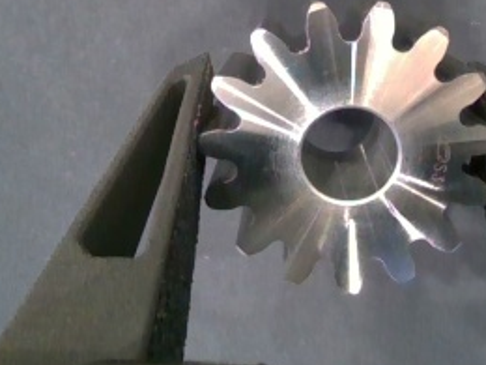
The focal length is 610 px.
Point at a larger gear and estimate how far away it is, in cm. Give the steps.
Position in the image: (374, 145)
Opposite edges: (326, 253), (377, 4)
Size in the image = √((377 − 326)² + (253 − 4)²) = 254 px
Actual size ≈ 4.3 cm
Depth = focal length × actual size ÷ size in the image = 610 × 4.3 ÷ 254 = 10.3 cm
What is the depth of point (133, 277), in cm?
7.2
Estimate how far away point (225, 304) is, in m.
0.184
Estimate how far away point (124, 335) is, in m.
0.066
